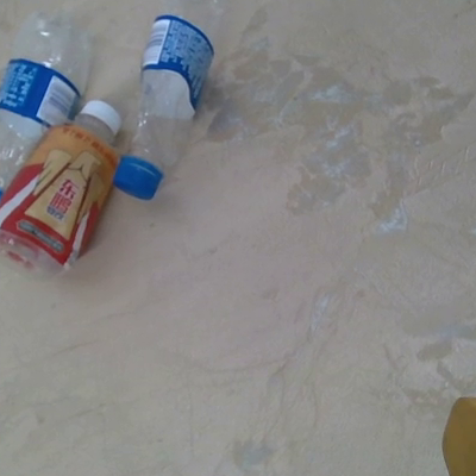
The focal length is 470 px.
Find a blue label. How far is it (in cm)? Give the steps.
Location: (35, 92)
Opposite edges: (30, 116), (46, 67)
Size in the image = √((46 − 30)² + (116 − 67)²) = 52 px
Actual size ≈ 3.9 cm
Depth = focal length × actual size / size in the image = 470 × 3.9 / 52 = 35.2 cm
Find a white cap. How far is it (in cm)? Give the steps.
Location: (98, 110)
Opposite edges: (86, 104), (121, 125)
Size in the image = √((121 − 86)² + (125 − 104)²) = 41 px
Actual size ≈ 2.9 cm
Depth = focal length × actual size / size in the image = 470 × 2.9 / 41 = 33.2 cm
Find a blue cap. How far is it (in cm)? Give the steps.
Location: (137, 176)
Opposite edges: (118, 169), (157, 186)
Size in the image = √((157 − 118)² + (186 − 169)²) = 43 px
Actual size ≈ 2.8 cm
Depth = focal length × actual size / size in the image = 470 × 2.8 / 43 = 30.6 cm
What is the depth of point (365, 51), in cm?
32.3
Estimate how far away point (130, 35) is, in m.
0.394
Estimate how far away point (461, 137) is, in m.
0.286
